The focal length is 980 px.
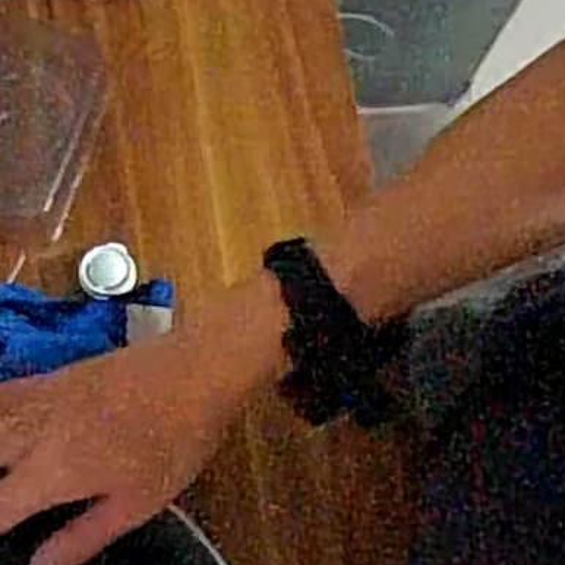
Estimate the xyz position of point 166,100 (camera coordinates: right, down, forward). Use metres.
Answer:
(-0.095, -0.147, 0.792)

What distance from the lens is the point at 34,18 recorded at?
2.631 feet

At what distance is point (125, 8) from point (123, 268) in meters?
0.237

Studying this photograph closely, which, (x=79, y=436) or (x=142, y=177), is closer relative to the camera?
(x=79, y=436)

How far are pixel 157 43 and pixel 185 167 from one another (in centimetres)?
11.5

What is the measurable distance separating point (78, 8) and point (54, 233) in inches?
7.76

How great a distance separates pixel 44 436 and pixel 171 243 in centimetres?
30.3

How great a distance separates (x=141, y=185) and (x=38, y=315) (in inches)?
5.86

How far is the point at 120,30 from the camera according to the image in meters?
0.809

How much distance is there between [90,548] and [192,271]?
301mm

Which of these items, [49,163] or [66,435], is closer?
[66,435]

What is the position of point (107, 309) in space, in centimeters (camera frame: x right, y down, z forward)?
(-12.2, 1.9, 67.3)

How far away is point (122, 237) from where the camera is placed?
2.476ft

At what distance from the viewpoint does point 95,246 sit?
0.728 metres

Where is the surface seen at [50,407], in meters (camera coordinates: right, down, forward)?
(-0.115, 0.062, 0.477)

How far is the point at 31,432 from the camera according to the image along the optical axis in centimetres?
46.9

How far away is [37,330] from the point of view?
0.661 meters

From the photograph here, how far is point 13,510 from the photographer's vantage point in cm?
45.4

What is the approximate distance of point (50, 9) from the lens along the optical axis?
80.8 centimetres

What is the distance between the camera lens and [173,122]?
0.785 m
